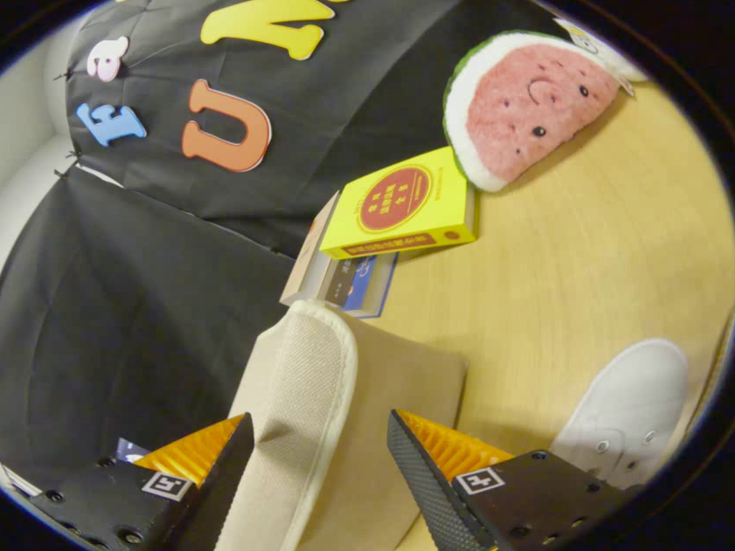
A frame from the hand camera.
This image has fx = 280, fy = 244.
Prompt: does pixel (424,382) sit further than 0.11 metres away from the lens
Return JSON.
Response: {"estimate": true}

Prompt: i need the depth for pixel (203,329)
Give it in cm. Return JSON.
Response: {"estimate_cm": 85.1}

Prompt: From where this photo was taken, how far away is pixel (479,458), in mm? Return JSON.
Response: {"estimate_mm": 82}

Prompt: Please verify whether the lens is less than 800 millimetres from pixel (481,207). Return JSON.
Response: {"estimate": true}

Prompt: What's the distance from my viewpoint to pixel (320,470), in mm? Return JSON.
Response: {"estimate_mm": 111}

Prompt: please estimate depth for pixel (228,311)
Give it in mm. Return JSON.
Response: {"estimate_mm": 900}

